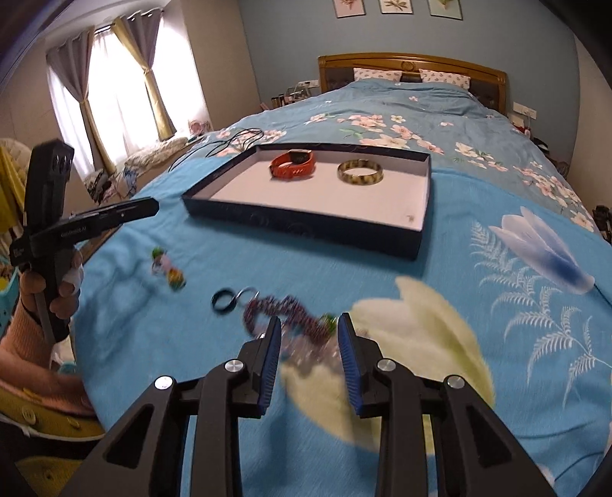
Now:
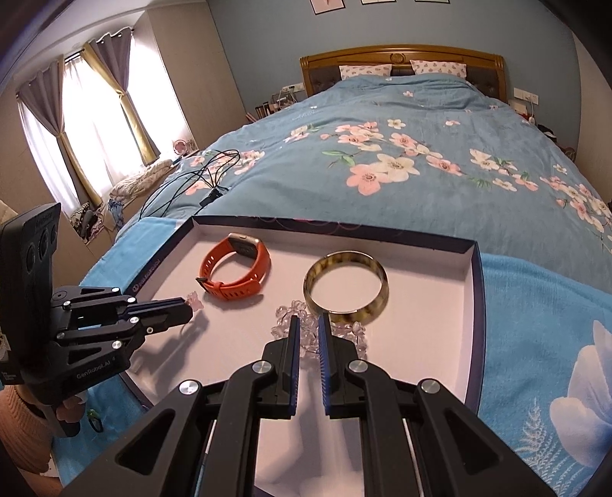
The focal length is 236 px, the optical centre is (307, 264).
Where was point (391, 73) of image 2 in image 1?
[400, 79]
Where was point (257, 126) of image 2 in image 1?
[278, 112]
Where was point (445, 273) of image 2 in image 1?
[414, 172]
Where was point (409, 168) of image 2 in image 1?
[403, 145]
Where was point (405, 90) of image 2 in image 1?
[411, 95]
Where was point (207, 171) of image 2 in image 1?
[235, 142]
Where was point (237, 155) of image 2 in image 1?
[261, 132]
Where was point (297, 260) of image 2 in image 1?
[330, 164]
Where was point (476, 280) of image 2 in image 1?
[428, 168]
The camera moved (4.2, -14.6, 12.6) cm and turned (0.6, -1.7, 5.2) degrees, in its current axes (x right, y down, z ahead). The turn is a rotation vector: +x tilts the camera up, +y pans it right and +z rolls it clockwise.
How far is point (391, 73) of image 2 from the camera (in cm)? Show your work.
Match in image 1: (400, 79)
Lens distortion: too large to triangulate
Depth by eye: about 130.1 cm
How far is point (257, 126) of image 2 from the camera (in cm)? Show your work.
Match in image 1: (278, 112)
Lens distortion: too large to triangulate
Depth by eye: about 103.5 cm
